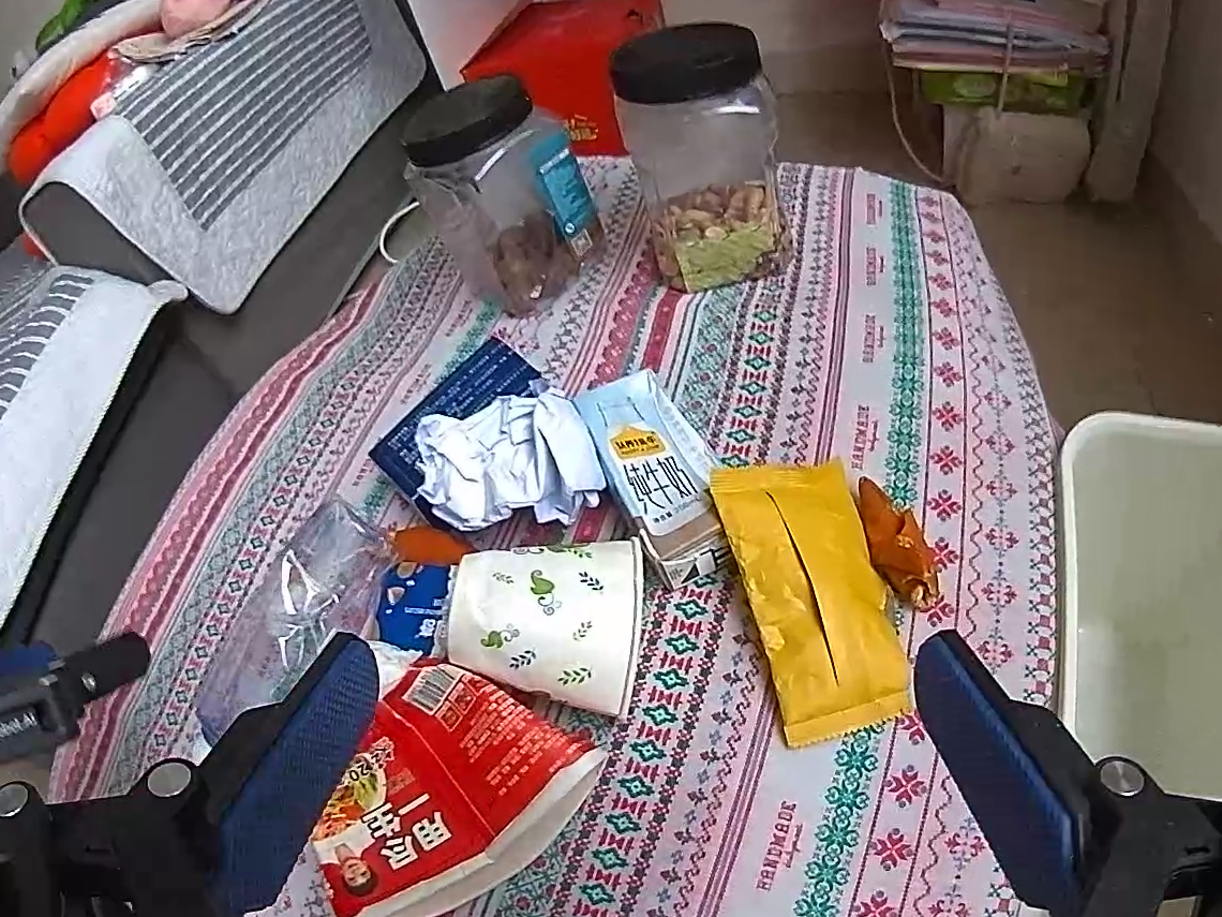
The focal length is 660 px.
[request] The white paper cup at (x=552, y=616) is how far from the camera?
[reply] 26.9 cm
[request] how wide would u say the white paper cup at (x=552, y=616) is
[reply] 8.3 cm
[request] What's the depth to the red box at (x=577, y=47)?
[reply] 82.6 cm
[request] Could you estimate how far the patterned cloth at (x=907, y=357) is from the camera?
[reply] 37.2 cm
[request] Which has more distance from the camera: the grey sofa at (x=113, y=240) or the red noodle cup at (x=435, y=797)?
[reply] The grey sofa
